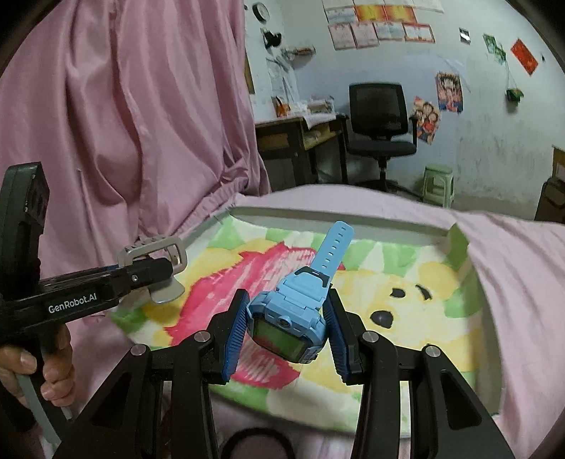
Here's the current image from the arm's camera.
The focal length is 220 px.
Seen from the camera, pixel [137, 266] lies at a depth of 139 mm.
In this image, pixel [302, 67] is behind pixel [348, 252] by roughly 1333 mm.
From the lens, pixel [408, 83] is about 1313 mm away.
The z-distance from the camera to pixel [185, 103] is 624 mm.
